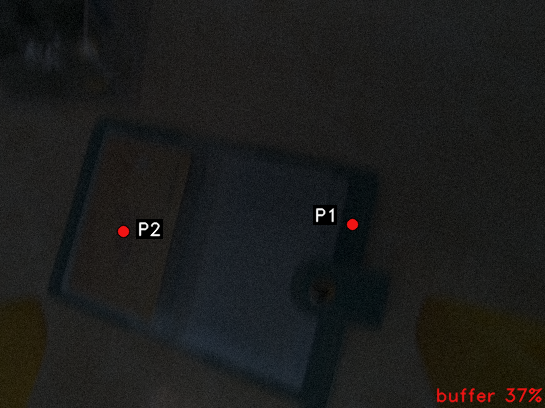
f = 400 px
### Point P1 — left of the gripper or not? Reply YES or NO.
NO.

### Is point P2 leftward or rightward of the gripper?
Left.

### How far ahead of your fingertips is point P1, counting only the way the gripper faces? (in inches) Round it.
Roughly 3 inches.

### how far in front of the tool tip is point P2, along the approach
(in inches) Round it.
Roughly 4 inches.

